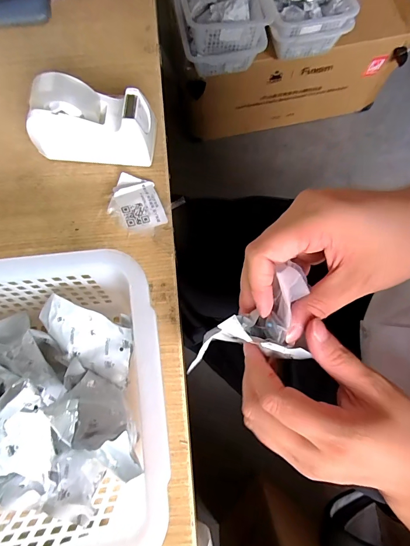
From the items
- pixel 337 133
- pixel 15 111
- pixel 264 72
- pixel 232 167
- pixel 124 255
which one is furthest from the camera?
pixel 337 133

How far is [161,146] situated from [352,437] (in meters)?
0.307

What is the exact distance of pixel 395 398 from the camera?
0.739 ft

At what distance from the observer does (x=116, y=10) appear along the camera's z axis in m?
0.378

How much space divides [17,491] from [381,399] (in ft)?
0.835

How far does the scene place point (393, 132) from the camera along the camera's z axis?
140.6 centimetres

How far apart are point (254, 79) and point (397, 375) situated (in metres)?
1.030

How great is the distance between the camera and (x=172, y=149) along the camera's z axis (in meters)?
1.104

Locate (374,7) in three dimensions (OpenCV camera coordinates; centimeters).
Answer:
(59.9, -94.0, 115.6)

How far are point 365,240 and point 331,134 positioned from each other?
1400 millimetres

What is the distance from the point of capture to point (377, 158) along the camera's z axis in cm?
136.1

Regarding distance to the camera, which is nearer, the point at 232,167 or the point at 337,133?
the point at 232,167

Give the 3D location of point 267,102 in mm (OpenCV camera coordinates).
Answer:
(228, -626, 1200)

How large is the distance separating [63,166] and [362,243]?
0.293m

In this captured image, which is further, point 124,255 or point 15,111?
point 15,111

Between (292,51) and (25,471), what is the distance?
3.725ft

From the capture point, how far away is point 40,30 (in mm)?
366

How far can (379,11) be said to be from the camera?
1149 mm

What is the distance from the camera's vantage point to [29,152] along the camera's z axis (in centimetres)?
34.3

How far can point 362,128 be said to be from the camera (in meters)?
1.419

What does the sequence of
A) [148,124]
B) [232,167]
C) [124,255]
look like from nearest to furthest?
[124,255]
[148,124]
[232,167]

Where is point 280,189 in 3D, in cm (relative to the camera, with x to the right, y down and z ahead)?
(28.0, -31.2, 121.9)

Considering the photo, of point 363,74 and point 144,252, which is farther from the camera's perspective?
point 363,74
